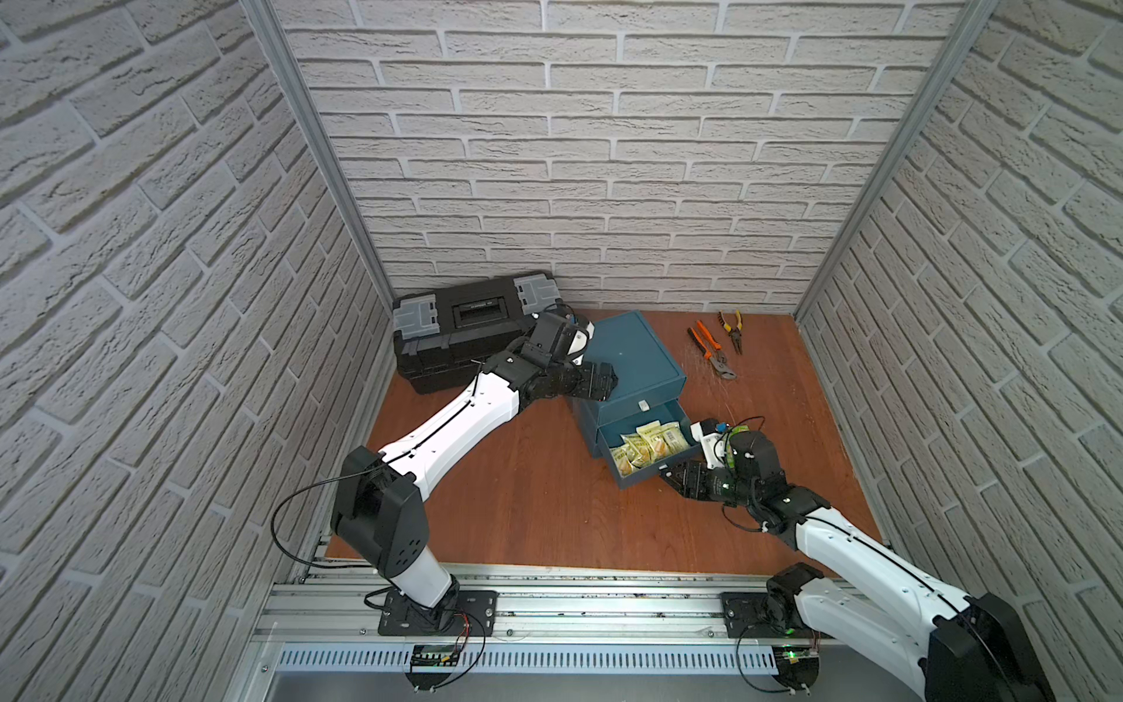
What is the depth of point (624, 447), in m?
0.852
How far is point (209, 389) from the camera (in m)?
0.632
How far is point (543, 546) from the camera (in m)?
0.833
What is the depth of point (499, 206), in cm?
101.2
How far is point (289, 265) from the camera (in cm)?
80.7
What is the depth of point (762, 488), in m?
0.648
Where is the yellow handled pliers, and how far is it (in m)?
(736, 333), 1.185 m
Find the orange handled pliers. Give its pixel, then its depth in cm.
(712, 350), 114.5 cm
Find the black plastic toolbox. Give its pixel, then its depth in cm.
(441, 339), 93.8 cm
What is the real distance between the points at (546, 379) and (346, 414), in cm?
67.3
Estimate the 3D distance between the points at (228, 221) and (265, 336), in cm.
19.5
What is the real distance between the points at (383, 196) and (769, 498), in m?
1.013
